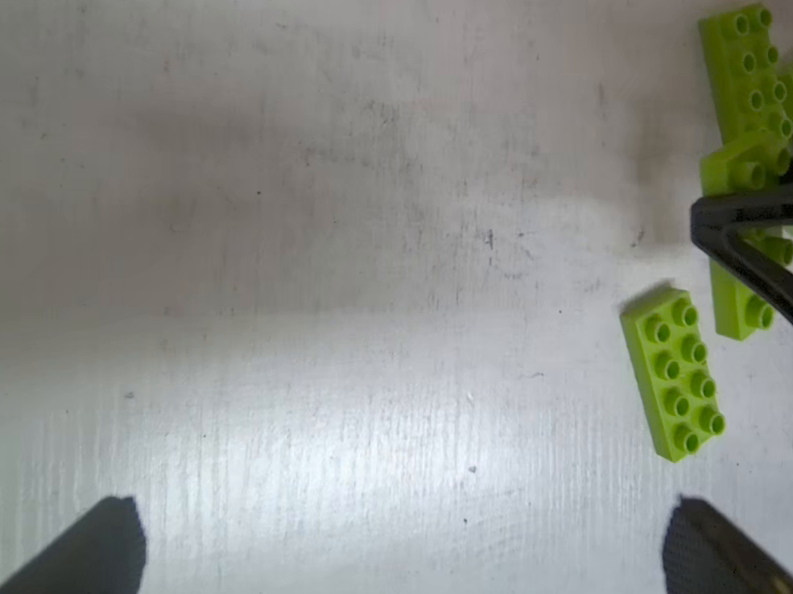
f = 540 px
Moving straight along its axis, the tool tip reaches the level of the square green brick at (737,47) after 0.19 meters.
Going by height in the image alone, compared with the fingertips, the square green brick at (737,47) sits higher.
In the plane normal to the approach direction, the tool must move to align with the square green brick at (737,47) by 0.15 meters right and 0.04 meters up.
